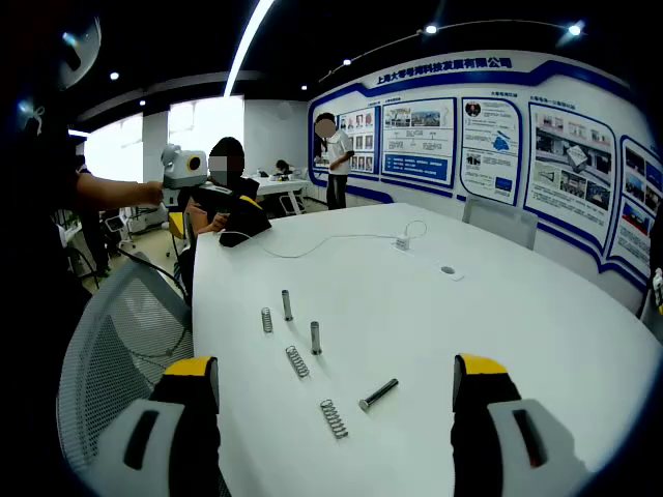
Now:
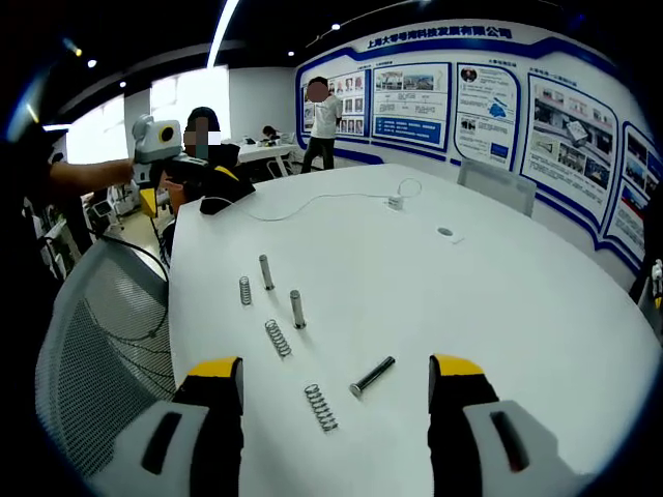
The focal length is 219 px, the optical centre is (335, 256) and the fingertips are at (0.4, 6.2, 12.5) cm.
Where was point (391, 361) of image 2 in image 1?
[395, 382]
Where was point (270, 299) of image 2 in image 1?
[290, 329]
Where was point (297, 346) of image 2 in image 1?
[314, 368]
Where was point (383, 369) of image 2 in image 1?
[388, 388]
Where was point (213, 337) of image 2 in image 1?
[236, 359]
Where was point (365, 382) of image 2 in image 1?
[372, 399]
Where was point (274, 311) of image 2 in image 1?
[293, 338]
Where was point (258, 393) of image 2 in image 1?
[279, 407]
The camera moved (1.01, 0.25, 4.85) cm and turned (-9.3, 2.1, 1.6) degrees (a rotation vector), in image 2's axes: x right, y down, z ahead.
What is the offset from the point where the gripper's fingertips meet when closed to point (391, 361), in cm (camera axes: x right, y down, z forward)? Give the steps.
In image 1: (395, 382)
Lens distortion: too large to triangulate
Depth ≈ 21.7 cm
Right of the camera ≈ 6.3 cm
Down from the camera ≈ 11.7 cm
Offset = (right, down, depth) − fingertips = (6.3, 11.7, 21.7) − (0.4, 6.2, 12.5) = (5.9, 5.5, 9.2) cm
If I closed now, would that point be between the fingertips? no
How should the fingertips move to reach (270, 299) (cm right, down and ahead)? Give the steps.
In image 1: (290, 329)
Lens distortion: small
With the camera's turn undone = (290, 329) rotated by (9.3, -2.1, -1.6) degrees = (285, 293)
Parallax in x = 285 − 270 = 15 px
Pixels from centre = 285 − 335 = -50 px
Depth = (focal length × move right − pixels from centre × move ahead) / parallax = (219 × 1.01 − (-50) × 4.85) / 15 = (221.19 − (-242.5)) / 15 = 463.69 / 15 = 30.9 cm
Right of the camera ≈ -9.5 cm
Down from the camera ≈ 6.4 cm
Offset = (right, down, depth) − fingertips = (-9.5, 6.4, 30.9) − (0.4, 6.2, 12.5) = (-9.9, 0.2, 18.4) cm
If I closed now, would that point be between the fingertips? no
